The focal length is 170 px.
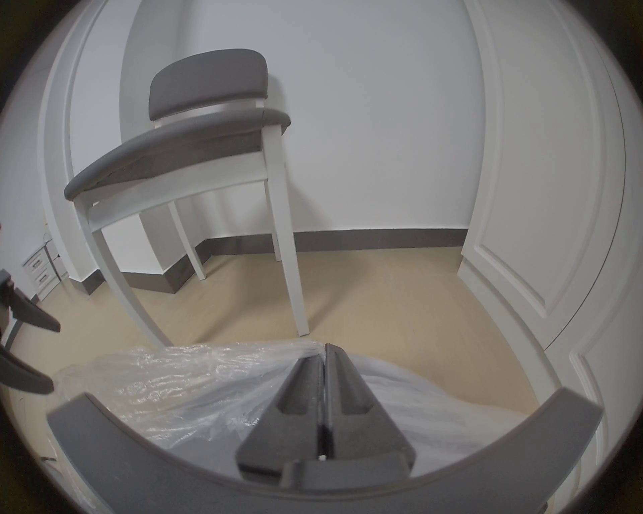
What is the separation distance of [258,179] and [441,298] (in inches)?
22.19

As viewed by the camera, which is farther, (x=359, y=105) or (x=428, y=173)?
(x=428, y=173)

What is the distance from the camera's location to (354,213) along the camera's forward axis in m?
0.67

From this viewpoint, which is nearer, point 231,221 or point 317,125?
point 317,125

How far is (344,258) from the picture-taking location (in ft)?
2.27

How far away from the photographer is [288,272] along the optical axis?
0.30m

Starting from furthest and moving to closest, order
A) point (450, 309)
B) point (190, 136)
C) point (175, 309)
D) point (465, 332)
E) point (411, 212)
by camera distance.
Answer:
point (411, 212), point (175, 309), point (450, 309), point (465, 332), point (190, 136)

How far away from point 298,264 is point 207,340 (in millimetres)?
405

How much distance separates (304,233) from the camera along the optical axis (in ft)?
2.33

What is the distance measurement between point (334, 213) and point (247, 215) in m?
0.36

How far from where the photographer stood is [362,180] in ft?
1.96

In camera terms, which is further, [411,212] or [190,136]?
[411,212]

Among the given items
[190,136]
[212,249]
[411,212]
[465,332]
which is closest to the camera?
[190,136]

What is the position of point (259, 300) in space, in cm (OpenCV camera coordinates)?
(-19.3, 13.1, 51.0)

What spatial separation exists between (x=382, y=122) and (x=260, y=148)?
1.682 feet

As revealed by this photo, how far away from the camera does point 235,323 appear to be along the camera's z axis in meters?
0.43

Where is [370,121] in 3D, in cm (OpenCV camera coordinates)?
(16.6, -46.6, 48.7)

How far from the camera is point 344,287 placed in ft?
1.78

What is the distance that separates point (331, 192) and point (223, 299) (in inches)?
21.05

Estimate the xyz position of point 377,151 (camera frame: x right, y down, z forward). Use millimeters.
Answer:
(195, -378, 540)

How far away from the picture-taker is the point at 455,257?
0.64 meters

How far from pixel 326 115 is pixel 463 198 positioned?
2.114ft

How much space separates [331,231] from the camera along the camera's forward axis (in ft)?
2.31
